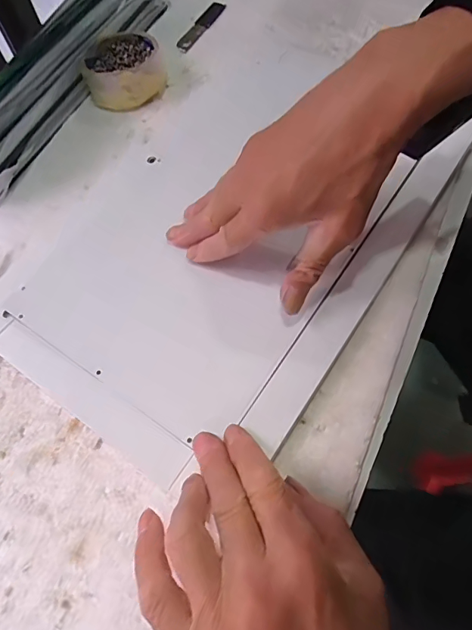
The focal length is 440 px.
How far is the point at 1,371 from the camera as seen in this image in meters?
0.327

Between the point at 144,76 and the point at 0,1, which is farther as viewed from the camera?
the point at 0,1

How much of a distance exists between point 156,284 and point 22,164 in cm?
22.1

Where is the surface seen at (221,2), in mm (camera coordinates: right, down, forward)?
(-19, -405, 555)

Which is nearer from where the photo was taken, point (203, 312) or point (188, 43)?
point (203, 312)

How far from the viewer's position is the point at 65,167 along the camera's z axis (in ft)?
1.424

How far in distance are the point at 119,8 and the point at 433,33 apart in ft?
1.349

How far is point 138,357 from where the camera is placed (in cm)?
31.0

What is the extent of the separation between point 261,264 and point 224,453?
0.142 metres

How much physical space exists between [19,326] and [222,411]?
165 mm

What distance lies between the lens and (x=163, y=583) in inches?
7.92

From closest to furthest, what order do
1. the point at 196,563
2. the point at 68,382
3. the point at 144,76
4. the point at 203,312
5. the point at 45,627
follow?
the point at 196,563 → the point at 45,627 → the point at 68,382 → the point at 203,312 → the point at 144,76

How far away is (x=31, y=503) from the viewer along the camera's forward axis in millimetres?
276

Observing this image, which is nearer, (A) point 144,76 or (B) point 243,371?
(B) point 243,371

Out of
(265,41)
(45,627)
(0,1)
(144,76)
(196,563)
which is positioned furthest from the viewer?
(0,1)

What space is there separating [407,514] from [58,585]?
408 millimetres

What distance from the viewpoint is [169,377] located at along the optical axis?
302 mm

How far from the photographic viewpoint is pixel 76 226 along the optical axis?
1.243 ft

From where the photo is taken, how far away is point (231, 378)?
0.297m

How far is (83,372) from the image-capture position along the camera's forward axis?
0.983 ft

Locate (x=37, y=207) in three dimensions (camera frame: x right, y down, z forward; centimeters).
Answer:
(-18.9, -10.2, 41.1)

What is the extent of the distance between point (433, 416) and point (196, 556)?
3.278 feet

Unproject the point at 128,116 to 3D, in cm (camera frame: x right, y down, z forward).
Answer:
(-11.4, -21.2, 45.8)
